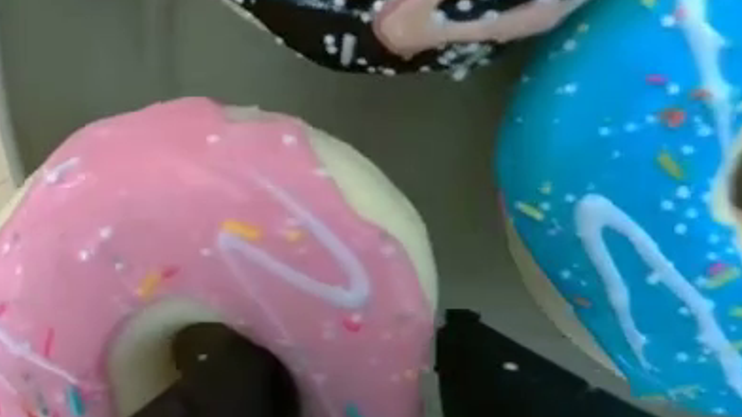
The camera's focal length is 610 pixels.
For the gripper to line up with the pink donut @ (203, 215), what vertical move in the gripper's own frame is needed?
A correction of 3.0 centimeters up.
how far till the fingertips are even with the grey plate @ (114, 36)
3.0 centimeters more.
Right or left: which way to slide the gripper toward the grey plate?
The grey plate? left.
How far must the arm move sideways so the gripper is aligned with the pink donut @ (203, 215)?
Looks like 2.3 centimeters to the left.
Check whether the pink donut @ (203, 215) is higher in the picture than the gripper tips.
Yes.
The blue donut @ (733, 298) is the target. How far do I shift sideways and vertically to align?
Roughly 4.9 centimeters to the right and 1.7 centimeters up.
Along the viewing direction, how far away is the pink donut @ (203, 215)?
7.6 centimeters, roughly.
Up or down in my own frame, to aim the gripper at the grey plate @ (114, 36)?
To aim directly at the grey plate @ (114, 36), the end effector must shift, in its own frame, up.
